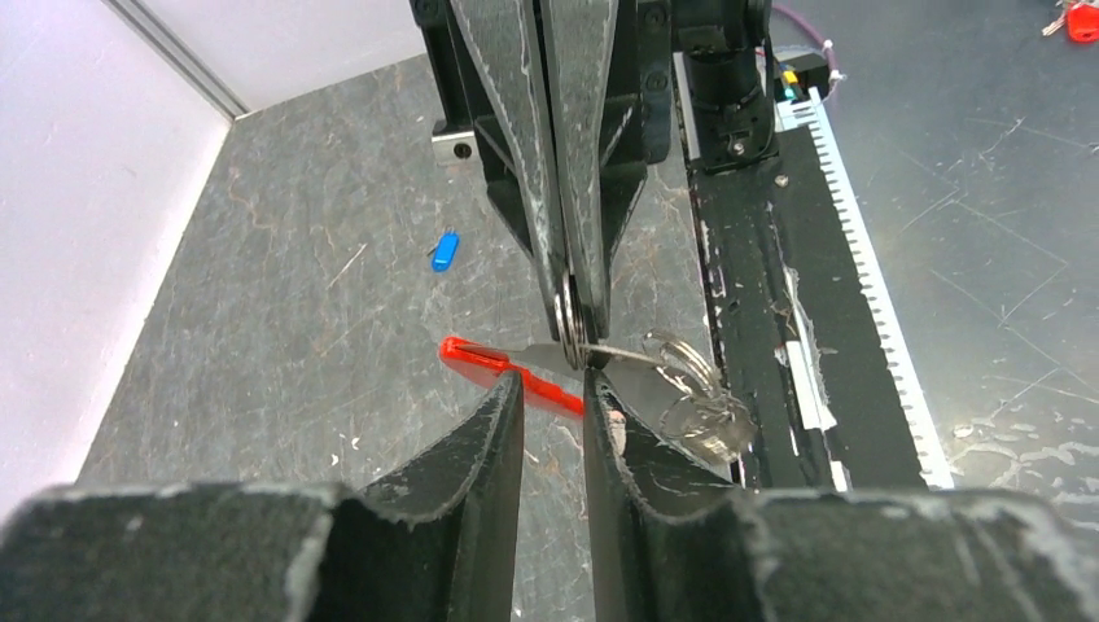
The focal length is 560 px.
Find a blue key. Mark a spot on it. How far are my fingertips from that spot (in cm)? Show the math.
Where the fingertips would meet: at (550, 382), depth ~ 14.9 cm
Blue key: at (447, 242), depth ~ 59.9 cm
Ahead = object depth - fingertip depth = 59.9 - 14.9 = 45.0 cm
Right of the fingertips ~ -11.6 cm
Down from the fingertips ~ -9.3 cm
Straight-line distance = sqrt(ahead**2 + right**2 + down**2) = sqrt(45.0**2 + (-11.6)**2 + (-9.3)**2) = 47.4 cm
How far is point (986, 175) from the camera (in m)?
0.439
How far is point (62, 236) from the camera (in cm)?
67.5
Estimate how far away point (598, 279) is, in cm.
12.1
